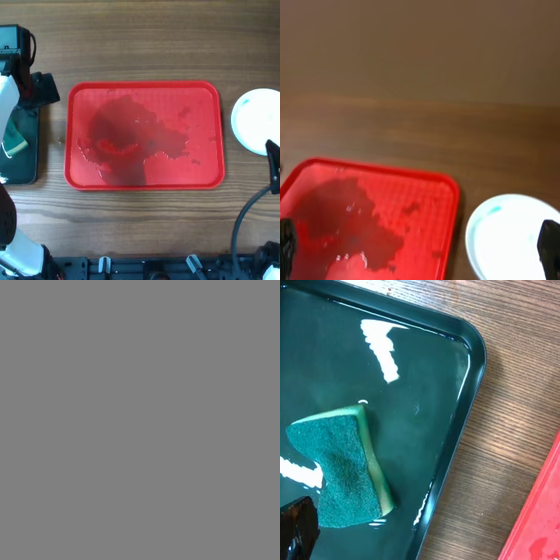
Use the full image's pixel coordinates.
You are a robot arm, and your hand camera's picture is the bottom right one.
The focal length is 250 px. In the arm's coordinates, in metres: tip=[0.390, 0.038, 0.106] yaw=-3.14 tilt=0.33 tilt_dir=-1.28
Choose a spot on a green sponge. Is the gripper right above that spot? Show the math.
Green sponge: pixel (345, 466)
Going straight down, the gripper lands at: (456, 443)
Offset right in the picture: about -0.082 m
Offset up in the picture: about -0.016 m
Picture right, in the arm's axes = (cos(yaw), sin(yaw)) = (cos(-3.14), sin(-3.14)) = (-1.000, -0.002)
Picture up, in the arm's axes = (-sin(yaw), cos(yaw)) = (0.002, -1.000)
Move = offset right * picture right + offset up * picture up = -0.082 * (-1.000, -0.002) + (-0.016) * (0.002, -1.000) = (0.082, 0.016) m
New position = tip + move = (0.390, 0.038) + (0.082, 0.016) = (0.472, 0.054) m
Length of the move = sqrt(0.082^2 + 0.016^2) = 0.084 m
Lined up (within 0.02 m)? 0.084 >= 0.02, so no
